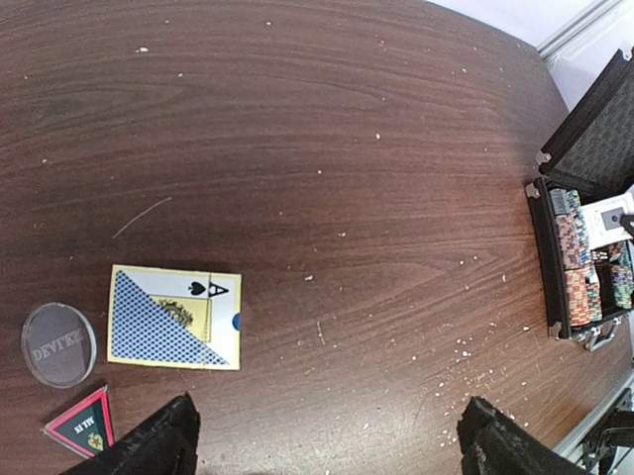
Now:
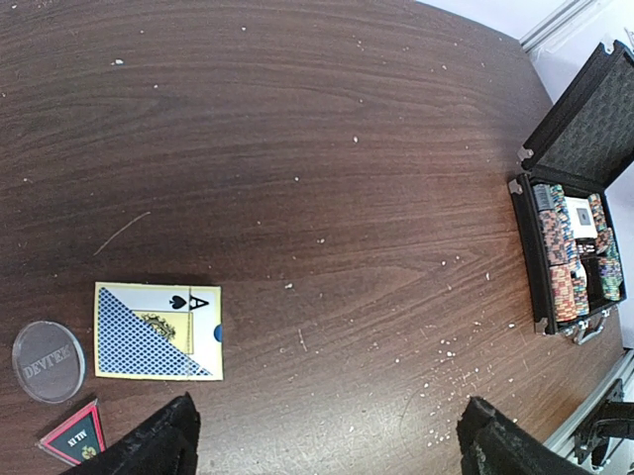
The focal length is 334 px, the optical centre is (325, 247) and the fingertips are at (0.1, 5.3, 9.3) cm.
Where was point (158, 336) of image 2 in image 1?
[174, 323]
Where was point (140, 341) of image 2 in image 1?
[156, 327]
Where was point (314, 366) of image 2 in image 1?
[331, 360]
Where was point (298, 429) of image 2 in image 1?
[312, 424]
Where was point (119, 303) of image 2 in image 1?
[136, 287]
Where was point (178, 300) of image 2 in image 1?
[198, 286]
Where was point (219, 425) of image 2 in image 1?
[232, 416]
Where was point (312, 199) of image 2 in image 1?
[334, 192]
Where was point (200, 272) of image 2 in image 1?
[220, 260]
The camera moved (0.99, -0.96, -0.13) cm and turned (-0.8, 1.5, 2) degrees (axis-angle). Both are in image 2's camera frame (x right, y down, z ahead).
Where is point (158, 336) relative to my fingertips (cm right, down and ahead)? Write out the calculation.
Same point in image 1: (174, 323)
Lens distortion: too large to triangulate
Estimated depth ≈ 19.9 cm
Right of the camera ≈ -11.2 cm
Down from the camera ≈ 6.0 cm
From the fingertips = (right, down, depth) − fingertips = (-11.2, 6.0, 19.9) − (0.1, 5.3, 9.3) = (-11.3, 0.7, 10.6) cm
Between the fingers? no
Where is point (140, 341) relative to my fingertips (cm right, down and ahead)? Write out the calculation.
Same point in image 1: (156, 327)
Lens distortion: too large to triangulate
Estimated depth ≈ 19.4 cm
Right of the camera ≈ -12.4 cm
Down from the camera ≈ 6.3 cm
From the fingertips = (right, down, depth) − fingertips = (-12.4, 6.3, 19.4) − (0.1, 5.3, 9.3) = (-12.5, 1.0, 10.1) cm
Between the fingers? no
